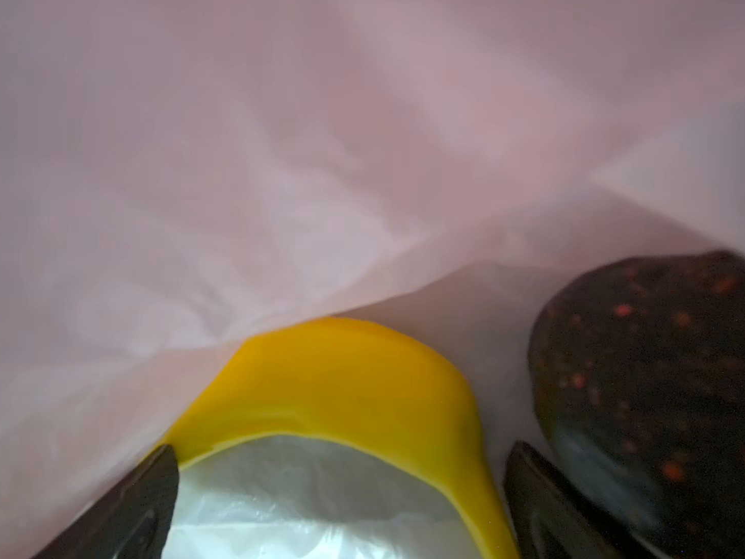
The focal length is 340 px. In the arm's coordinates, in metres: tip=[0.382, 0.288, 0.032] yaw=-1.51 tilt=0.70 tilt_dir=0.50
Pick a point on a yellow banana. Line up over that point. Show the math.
Yellow banana: at (332, 375)
Going straight down, the gripper lands at: (350, 447)
Error right in the picture ~ 0.000 m
Error up in the picture ~ 0.023 m
Picture right, in the arm's axes = (cos(yaw), sin(yaw)) = (cos(-1.51), sin(-1.51)) = (0.061, -0.998)
Picture up, in the arm's axes = (-sin(yaw), cos(yaw)) = (0.998, 0.061)
Move = error right * picture right + error up * picture up = 0.000 * (0.061, -0.998) + 0.023 * (0.998, 0.061) = (0.023, 0.001) m
New position = tip + move = (0.382, 0.288) + (0.023, 0.001) = (0.405, 0.289) m
Length of the move = sqrt(0.023**2 + 0.001**2) = 0.023 m
Lined up already (within 0.02 m)? 0.023 >= 0.02, so no
